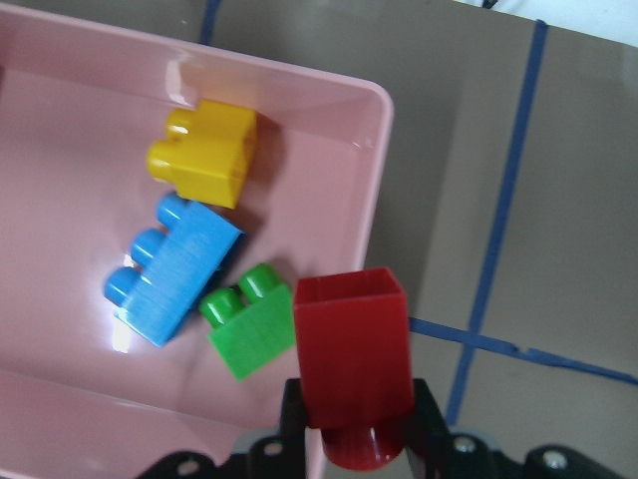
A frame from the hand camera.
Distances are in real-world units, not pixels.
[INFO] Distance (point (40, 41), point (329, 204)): 7.9 in.
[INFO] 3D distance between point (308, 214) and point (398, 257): 2.8 in.
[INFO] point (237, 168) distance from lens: 11.7 in.
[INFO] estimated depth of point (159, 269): 11.9 in.
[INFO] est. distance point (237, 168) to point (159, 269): 3.3 in.
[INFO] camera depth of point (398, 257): 13.0 in.
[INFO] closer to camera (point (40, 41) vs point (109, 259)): Point (40, 41).
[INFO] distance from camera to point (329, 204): 12.9 in.
